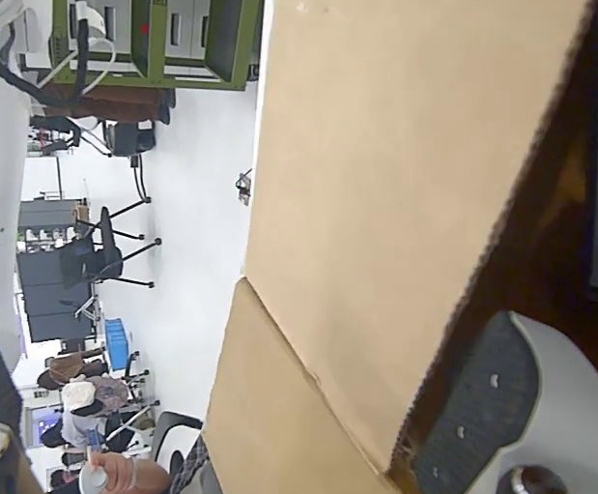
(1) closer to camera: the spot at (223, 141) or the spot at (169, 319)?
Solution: the spot at (223, 141)
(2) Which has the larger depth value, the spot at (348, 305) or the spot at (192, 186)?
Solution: the spot at (192, 186)
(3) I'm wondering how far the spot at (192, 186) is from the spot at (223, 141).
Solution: approximately 0.5 m
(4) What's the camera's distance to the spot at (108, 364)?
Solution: approximately 4.3 m
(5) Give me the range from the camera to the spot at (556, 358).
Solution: approximately 0.1 m
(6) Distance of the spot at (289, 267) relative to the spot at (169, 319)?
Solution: approximately 3.4 m
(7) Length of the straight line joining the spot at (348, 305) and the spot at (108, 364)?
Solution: approximately 4.8 m
